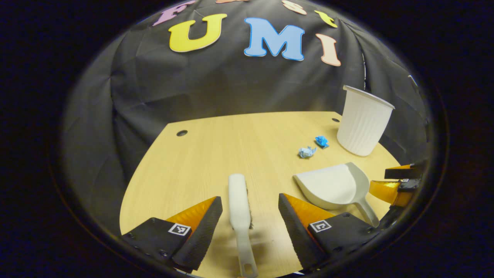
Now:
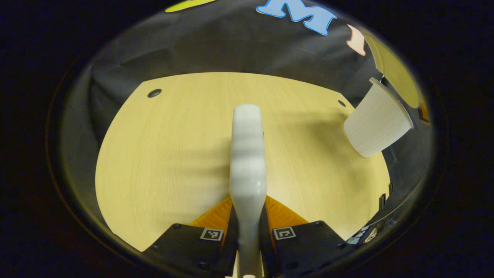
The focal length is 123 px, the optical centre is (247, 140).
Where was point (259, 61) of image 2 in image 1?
[258, 102]
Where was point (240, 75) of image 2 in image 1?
[246, 116]
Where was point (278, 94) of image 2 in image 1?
[277, 125]
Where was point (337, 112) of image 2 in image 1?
[331, 128]
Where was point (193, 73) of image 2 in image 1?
[209, 117]
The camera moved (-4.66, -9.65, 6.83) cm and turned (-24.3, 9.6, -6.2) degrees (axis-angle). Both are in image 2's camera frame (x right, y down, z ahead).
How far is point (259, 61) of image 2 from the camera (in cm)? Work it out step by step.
Match in image 1: (258, 102)
Lens distortion: too large to triangulate
Estimated depth ≈ 41.7 cm
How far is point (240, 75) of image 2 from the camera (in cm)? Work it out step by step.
Match in image 1: (246, 116)
Lens distortion: too large to triangulate
Estimated depth ≈ 46.5 cm
